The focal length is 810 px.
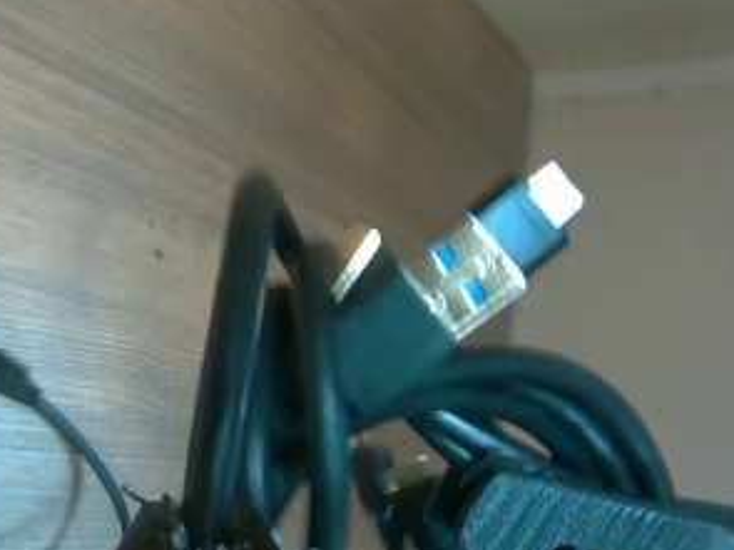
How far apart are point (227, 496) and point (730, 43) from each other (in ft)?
2.749

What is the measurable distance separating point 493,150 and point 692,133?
0.615 feet

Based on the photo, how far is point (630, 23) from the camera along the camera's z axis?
30.99 inches

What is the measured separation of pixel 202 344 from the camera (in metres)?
0.450

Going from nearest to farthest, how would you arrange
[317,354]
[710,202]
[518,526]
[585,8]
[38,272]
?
[317,354] < [518,526] < [38,272] < [585,8] < [710,202]

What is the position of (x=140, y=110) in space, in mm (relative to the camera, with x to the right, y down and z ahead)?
(-116, -85, 401)

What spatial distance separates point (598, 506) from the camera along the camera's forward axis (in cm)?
14.5

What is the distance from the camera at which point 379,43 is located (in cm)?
61.6

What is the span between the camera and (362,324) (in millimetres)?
134

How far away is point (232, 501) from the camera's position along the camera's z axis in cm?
9.1

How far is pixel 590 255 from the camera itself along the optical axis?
2.794ft

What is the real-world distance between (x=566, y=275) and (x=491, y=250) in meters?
0.738

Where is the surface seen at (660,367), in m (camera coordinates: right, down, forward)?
(0.261, 0.084, 0.804)

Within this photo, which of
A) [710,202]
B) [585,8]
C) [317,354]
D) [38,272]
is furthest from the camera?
[710,202]

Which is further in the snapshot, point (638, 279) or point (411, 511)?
point (638, 279)

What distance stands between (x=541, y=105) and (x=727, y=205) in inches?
8.14

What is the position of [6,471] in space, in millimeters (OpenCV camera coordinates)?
(-159, 88, 335)

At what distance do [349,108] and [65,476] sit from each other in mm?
329

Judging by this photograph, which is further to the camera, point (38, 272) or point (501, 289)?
point (38, 272)

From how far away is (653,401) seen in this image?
2.622 feet

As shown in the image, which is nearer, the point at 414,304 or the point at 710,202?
the point at 414,304

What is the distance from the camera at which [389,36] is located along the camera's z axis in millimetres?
627

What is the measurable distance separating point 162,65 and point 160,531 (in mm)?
369
